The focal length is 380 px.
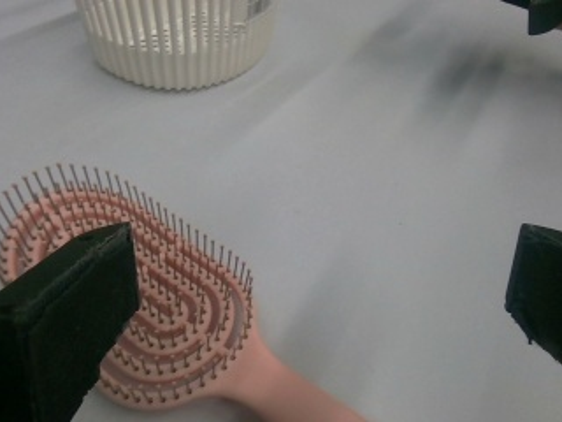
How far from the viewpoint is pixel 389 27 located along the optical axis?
391 mm

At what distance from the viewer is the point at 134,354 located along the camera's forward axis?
0.154 meters

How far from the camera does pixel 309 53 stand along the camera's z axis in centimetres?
33.9

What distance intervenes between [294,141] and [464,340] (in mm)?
160

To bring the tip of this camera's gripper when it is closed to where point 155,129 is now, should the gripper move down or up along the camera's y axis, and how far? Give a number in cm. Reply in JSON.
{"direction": "up", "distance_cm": 6.2}

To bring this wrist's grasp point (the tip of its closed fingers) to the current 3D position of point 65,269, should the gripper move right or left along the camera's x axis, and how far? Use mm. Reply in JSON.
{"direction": "left", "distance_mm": 49}

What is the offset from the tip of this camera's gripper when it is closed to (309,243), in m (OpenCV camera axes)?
(0.005, 0.011, 0.101)

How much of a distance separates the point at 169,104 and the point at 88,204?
11.3 cm

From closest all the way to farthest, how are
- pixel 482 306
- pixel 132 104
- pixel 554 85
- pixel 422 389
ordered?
pixel 422 389
pixel 482 306
pixel 132 104
pixel 554 85

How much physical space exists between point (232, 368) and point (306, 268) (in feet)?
0.219

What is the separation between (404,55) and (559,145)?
15.5 centimetres

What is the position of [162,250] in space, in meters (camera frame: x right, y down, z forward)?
(-0.057, 0.019, 0.185)

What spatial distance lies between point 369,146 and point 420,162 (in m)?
0.038

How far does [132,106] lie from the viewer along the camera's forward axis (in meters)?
0.265

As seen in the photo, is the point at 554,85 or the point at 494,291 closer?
the point at 494,291

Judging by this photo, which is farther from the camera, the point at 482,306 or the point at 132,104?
the point at 132,104

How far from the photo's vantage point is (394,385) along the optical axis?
0.171 metres

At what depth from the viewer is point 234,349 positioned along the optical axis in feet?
0.537

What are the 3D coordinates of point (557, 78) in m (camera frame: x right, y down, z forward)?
(0.276, -0.132, 0.372)

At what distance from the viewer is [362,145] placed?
0.892 feet

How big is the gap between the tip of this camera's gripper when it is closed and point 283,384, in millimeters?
76

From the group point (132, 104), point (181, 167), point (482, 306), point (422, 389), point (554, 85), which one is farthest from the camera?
point (554, 85)

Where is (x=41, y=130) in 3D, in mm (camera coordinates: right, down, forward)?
(-150, -50, 240)

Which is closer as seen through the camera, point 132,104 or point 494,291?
point 494,291

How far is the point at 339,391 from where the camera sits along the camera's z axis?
0.167 meters

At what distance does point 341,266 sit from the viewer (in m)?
0.207

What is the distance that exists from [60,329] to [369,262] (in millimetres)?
172
